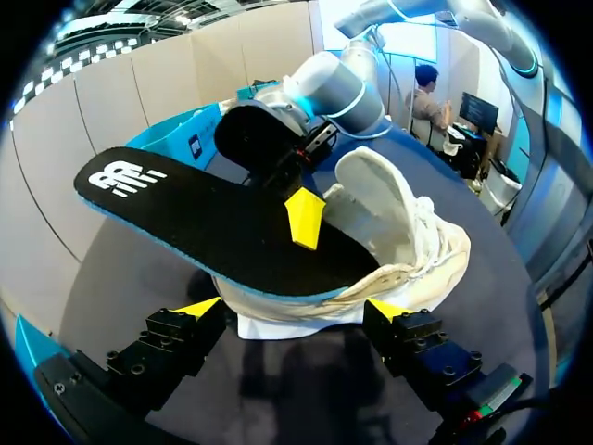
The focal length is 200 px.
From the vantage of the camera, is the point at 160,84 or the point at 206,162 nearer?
the point at 206,162

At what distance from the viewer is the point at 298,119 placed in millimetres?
245

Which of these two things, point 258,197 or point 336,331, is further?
point 336,331

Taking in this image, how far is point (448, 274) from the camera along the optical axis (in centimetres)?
14.2

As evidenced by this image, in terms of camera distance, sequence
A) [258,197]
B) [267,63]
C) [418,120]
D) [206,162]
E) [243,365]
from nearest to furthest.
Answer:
[258,197] < [243,365] < [206,162] < [418,120] < [267,63]

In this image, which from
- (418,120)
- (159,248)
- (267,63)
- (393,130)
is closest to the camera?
(159,248)

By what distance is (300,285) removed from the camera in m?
0.110

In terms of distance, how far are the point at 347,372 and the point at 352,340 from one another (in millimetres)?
34

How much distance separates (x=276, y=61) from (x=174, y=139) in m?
2.113

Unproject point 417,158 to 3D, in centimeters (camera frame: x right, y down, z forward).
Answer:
(31.6, -17.6, 41.1)

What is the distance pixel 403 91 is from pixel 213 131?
2.055 m

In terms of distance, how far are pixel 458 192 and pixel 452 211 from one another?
0.088 meters

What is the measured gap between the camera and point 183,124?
1.102ft

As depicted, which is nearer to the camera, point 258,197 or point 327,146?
point 258,197

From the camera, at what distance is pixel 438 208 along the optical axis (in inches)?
11.11

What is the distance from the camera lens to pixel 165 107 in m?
1.654

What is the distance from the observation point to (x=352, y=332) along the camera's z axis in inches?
6.79

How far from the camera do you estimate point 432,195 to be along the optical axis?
309mm

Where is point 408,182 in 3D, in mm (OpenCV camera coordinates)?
(228, -91, 340)

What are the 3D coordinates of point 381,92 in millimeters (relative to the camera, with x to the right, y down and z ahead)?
(923, -1439, 1574)

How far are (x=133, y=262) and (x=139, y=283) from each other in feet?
0.182

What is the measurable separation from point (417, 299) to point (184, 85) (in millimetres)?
2832

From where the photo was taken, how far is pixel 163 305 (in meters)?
0.204
